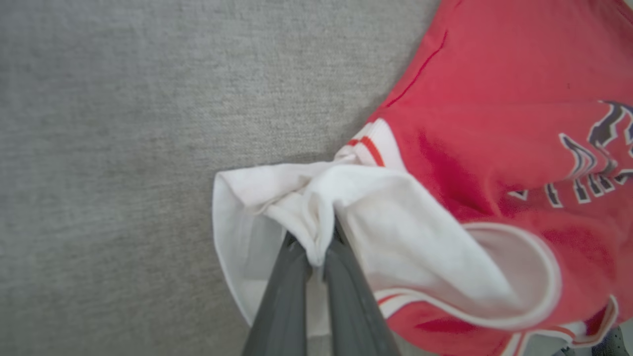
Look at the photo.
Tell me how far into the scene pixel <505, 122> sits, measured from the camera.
12.2 cm.
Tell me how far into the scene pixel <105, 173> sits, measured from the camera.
7.4 cm.
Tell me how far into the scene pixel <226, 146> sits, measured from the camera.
8.6 cm.
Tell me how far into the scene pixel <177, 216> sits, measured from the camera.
8.0 cm.
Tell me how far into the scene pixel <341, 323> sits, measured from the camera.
5.7 cm.
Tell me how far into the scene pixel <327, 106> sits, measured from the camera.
9.8 cm.
